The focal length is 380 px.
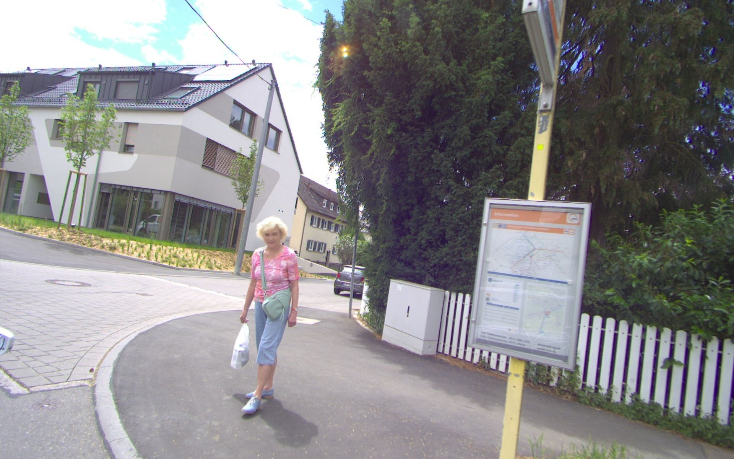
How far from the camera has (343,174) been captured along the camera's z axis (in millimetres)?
8500

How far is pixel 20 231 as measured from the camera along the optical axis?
1480 centimetres

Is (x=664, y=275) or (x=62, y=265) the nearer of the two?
(x=664, y=275)

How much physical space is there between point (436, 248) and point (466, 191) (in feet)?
3.95

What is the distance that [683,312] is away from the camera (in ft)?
14.2

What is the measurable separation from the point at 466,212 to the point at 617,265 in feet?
7.43

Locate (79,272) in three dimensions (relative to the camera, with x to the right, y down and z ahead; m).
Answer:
(-7.75, 0.83, 10.12)

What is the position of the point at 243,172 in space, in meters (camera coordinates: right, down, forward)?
(-6.97, -3.59, 20.97)

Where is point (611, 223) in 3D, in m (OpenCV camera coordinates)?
(4.21, -0.26, 6.55)

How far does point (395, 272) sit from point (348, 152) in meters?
2.46

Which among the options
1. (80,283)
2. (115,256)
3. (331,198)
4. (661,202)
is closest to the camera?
(661,202)

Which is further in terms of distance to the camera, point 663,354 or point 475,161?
point 475,161

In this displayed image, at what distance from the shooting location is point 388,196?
735 centimetres

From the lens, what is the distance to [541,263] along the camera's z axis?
7.21 feet

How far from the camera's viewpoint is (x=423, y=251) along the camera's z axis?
6.94 m

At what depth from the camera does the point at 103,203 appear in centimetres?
2224

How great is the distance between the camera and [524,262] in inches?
88.2

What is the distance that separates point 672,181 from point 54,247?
61.3ft

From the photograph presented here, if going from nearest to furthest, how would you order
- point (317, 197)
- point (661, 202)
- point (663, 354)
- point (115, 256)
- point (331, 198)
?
1. point (663, 354)
2. point (661, 202)
3. point (115, 256)
4. point (317, 197)
5. point (331, 198)

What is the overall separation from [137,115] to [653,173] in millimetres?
24114

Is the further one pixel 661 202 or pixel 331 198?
pixel 331 198

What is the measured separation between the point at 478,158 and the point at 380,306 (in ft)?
11.3

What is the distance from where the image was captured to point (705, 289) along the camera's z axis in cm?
499
